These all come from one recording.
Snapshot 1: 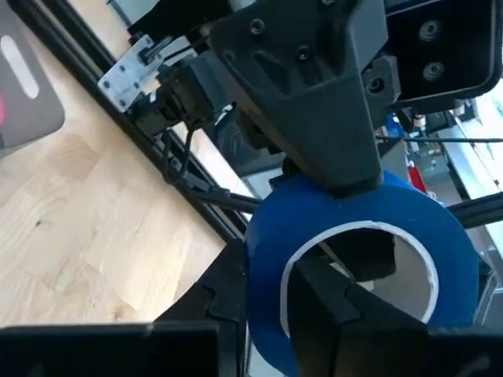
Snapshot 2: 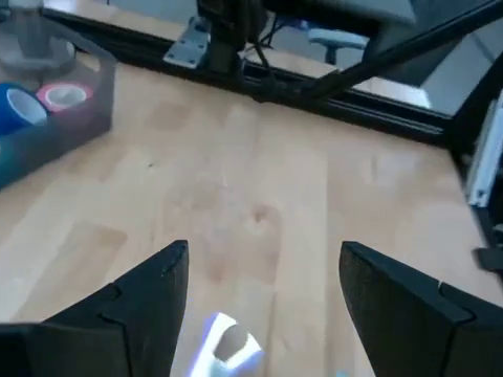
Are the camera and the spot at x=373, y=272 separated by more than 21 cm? no
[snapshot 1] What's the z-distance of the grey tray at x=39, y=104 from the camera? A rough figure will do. 29 cm
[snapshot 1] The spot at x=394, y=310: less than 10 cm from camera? yes
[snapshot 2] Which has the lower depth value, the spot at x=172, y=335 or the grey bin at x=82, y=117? the spot at x=172, y=335
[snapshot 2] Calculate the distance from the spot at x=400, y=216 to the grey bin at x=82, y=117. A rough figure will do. 37 cm
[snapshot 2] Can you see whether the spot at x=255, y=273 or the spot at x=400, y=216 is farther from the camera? the spot at x=400, y=216
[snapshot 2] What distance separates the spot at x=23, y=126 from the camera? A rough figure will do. 30 cm
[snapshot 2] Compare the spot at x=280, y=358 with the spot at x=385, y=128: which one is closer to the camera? the spot at x=280, y=358
